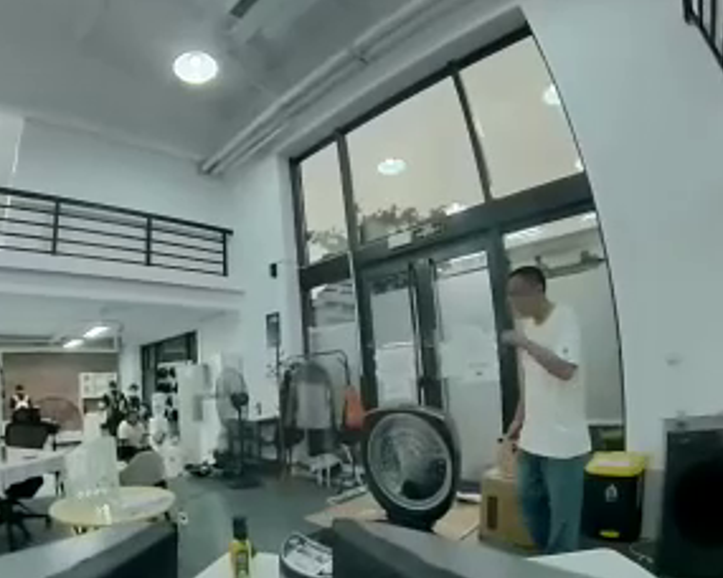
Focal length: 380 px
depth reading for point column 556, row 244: 3.3 meters.
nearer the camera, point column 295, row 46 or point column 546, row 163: Point column 546, row 163.
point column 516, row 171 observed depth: 3.6 meters.
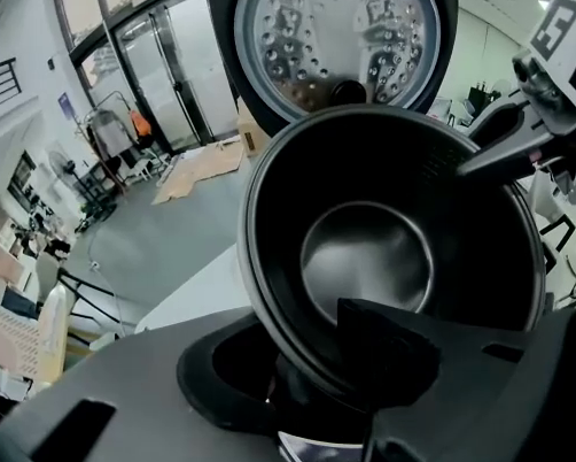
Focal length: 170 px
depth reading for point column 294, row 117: 0.2 meters.
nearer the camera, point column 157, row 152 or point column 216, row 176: Point column 216, row 176.
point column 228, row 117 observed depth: 2.4 meters.
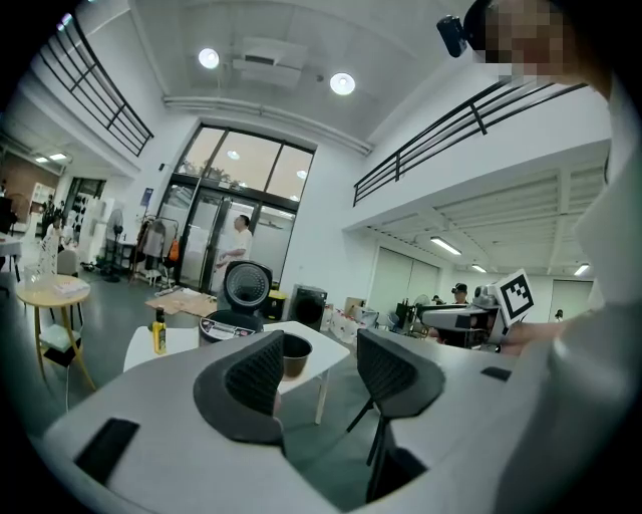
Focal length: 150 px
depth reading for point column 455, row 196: 1.3 meters.
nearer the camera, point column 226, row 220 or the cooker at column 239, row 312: The cooker at column 239, row 312.
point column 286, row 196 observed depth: 3.6 meters.
